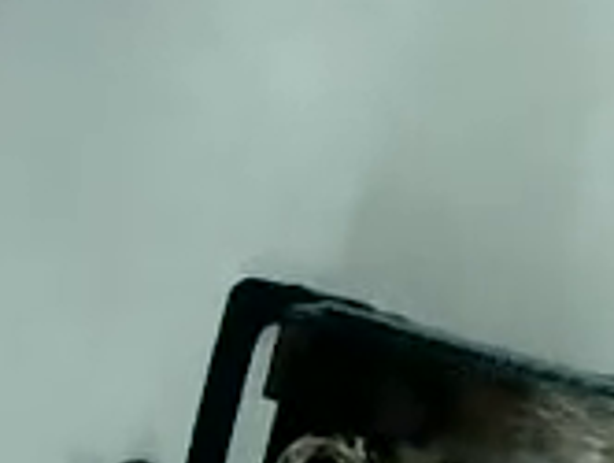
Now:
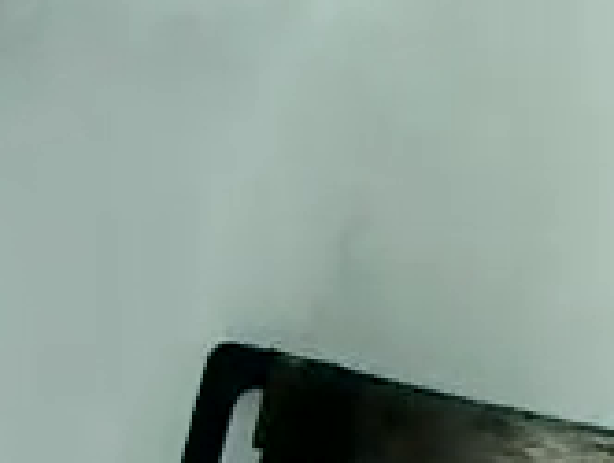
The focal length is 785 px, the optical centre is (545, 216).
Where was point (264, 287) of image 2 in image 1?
[282, 222]
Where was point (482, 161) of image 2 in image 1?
[517, 95]
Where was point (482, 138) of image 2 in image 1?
[518, 72]
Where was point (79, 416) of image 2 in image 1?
[102, 350]
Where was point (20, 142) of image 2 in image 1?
[47, 72]
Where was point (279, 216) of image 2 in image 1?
[305, 149]
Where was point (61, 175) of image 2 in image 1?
[87, 106]
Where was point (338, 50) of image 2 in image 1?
out of view
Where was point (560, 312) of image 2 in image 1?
[591, 258]
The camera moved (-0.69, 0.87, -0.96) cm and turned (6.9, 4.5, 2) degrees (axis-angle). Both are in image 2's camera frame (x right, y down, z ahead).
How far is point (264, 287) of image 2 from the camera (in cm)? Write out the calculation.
In image 1: (282, 222)
Lens distortion: too large to triangulate
Estimated depth ~ 19.7 cm
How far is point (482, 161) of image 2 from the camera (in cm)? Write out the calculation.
In image 1: (517, 95)
Lens distortion: small
Corrected for the turn = (517, 95) rotated by (-6.9, -4.5, -2) degrees = (453, 192)
Disparity in y = 192 - 161 = 31 px
Pixels from centre = 192 - 216 = -24 px
Depth = (focal length * move down - pixels from centre * move ahead) / disparity = (785 * 0.87 - (-24) * (-0.96)) / 31 = (682.95 - 23.04) / 31 = 659.91 / 31 = 21.3 cm
